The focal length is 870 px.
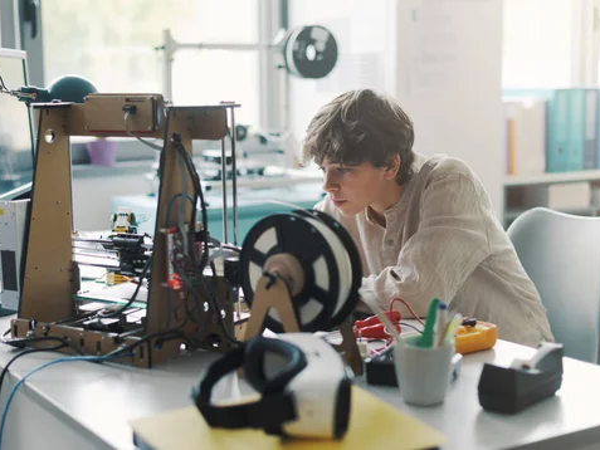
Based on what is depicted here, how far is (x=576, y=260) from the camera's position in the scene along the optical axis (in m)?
1.97

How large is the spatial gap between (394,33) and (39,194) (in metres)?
2.07

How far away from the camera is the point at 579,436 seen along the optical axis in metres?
1.10

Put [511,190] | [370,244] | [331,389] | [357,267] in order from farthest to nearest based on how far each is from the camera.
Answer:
[511,190] → [370,244] → [357,267] → [331,389]

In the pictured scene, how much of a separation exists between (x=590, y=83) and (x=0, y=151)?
11.3ft

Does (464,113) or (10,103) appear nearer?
(10,103)

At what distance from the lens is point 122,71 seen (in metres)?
3.50

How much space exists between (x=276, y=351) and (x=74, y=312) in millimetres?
688

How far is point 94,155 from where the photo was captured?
3338mm

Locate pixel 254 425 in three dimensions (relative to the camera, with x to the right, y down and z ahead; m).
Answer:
(-0.05, 0.23, 0.98)

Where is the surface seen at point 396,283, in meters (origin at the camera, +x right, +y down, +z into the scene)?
(0.19, 0.11, 1.67)

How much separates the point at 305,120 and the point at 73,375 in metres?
2.60

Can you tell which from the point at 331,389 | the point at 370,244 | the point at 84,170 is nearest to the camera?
the point at 331,389

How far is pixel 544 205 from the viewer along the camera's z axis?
147 inches

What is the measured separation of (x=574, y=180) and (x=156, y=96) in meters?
2.70

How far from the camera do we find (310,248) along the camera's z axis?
1.25 m

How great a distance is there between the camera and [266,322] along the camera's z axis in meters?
1.28

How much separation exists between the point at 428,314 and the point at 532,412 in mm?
188

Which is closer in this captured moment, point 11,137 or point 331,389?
point 331,389

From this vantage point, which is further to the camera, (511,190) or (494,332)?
(511,190)

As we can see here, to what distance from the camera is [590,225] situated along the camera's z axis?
6.47 feet

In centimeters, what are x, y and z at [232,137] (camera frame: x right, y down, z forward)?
(-12, -16, 155)

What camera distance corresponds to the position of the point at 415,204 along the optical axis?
1880 millimetres
